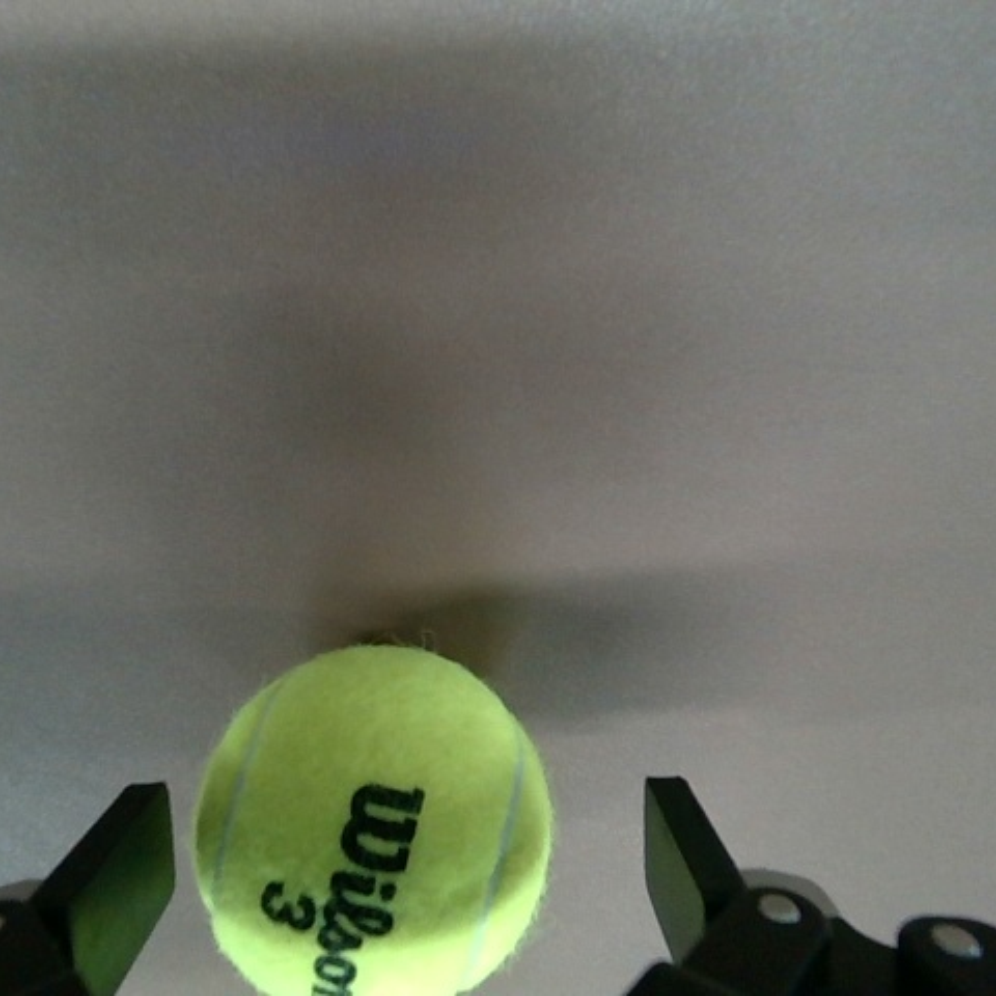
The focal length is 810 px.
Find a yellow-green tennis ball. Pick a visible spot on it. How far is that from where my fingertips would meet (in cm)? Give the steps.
Where the fingertips would meet: pixel (408, 793), depth ≈ 16.4 cm
Yellow-green tennis ball: pixel (376, 824), depth ≈ 12.6 cm
Ahead = object depth − fingertip depth = 12.6 − 16.4 = -3.8 cm
Right of the fingertips ≈ -0.3 cm
Down from the fingertips ≈ -0.9 cm
Distance = √(ahead² + right² + down²) = √((-3.8)² + (-0.3)² + (-0.9)²) = 3.9 cm
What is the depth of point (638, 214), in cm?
13.4
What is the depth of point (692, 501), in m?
0.16
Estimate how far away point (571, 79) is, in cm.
12.4
